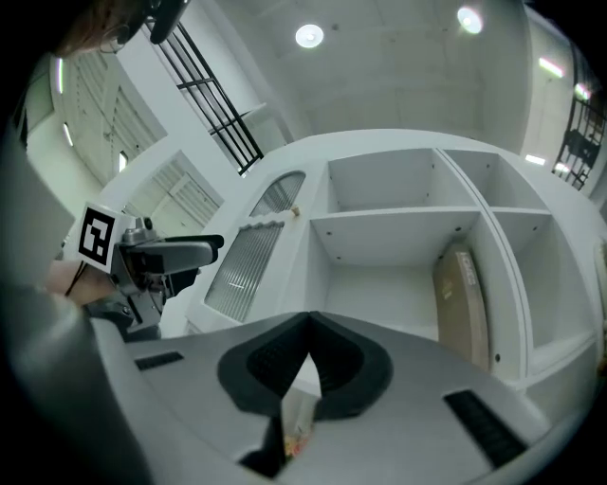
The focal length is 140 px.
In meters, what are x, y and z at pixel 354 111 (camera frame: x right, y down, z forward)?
(1.295, -3.637, 3.064)

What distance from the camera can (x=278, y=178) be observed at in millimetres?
563

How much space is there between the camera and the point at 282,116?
2.740 m

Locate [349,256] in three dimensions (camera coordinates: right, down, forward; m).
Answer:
(0.133, 0.047, 0.443)

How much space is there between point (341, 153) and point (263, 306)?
127.0 centimetres

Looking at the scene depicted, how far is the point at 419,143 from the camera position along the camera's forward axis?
2.741ft

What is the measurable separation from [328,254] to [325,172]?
0.949 feet

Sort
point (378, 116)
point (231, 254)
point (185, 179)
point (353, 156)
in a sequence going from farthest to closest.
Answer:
point (378, 116)
point (185, 179)
point (353, 156)
point (231, 254)

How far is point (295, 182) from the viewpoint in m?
0.481

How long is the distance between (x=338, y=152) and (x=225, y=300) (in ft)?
4.373

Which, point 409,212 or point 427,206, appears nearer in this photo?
point 409,212

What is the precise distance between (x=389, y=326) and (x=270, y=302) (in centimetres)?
34.0

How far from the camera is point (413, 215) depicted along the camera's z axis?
258 millimetres

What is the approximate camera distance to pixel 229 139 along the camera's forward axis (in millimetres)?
1840

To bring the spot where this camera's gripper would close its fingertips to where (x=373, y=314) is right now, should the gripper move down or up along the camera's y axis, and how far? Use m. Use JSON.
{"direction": "down", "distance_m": 0.162}

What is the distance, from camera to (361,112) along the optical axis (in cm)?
302.1

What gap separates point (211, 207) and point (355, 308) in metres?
2.596

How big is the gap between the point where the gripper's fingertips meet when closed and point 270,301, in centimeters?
15.3

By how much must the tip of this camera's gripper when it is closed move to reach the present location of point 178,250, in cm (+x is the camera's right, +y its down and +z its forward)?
(-13.4, -4.3, 1.8)

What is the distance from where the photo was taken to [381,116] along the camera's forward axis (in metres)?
2.952

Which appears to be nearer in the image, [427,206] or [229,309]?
[229,309]

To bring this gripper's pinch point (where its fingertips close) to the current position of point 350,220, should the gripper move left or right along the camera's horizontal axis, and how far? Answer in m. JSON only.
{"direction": "right", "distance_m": 0.105}

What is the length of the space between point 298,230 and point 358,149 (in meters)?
1.144

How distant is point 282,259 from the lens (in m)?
0.287

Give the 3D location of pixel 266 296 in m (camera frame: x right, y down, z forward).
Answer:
(-0.074, 0.102, 0.246)

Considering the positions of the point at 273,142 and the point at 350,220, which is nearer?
the point at 350,220

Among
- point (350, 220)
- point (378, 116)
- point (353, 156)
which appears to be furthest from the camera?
point (378, 116)
